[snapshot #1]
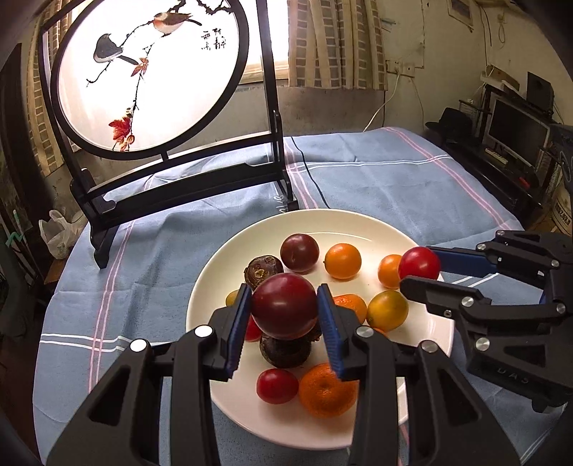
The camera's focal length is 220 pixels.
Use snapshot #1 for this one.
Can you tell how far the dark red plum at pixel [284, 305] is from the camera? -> About 10.5 centimeters.
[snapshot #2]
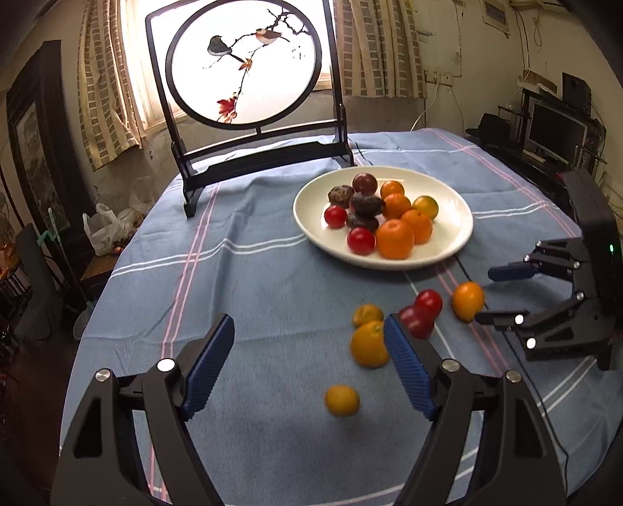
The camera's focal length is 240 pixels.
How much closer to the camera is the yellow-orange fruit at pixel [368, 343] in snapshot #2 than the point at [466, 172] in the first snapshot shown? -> 19.3 centimeters.
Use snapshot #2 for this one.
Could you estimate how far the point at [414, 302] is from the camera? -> About 21.0 centimeters.
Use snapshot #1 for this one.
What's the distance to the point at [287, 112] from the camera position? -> About 90.2 centimeters.
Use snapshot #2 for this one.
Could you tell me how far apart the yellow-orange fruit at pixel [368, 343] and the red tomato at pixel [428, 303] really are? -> About 7.4 centimeters.
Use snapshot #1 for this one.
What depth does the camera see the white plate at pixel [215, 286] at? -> About 21.6 centimeters.
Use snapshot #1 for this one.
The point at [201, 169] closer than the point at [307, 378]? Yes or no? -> No.
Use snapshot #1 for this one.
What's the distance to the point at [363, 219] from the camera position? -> About 25.9 centimeters.
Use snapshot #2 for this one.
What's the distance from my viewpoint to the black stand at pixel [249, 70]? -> About 33.9 centimeters.
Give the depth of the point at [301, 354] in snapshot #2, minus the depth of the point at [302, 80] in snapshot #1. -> -49.2 centimeters.
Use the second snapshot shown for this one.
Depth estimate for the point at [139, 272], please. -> About 30.7 centimeters.
